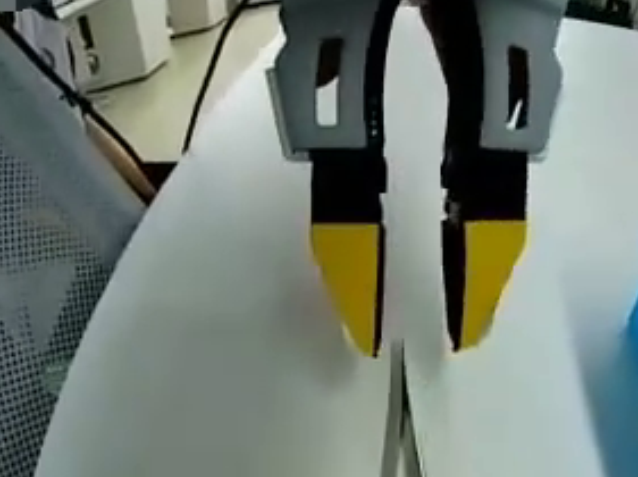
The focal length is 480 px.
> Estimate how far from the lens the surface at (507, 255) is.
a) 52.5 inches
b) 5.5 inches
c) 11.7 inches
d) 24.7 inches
b
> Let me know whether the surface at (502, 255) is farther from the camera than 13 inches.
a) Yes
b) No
b
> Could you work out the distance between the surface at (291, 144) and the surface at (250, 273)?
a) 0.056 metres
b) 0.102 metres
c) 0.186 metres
b
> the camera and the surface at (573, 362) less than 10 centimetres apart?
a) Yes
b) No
b
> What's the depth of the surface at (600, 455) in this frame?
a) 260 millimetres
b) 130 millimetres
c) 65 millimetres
b
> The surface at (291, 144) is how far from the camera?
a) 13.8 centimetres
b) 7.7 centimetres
a
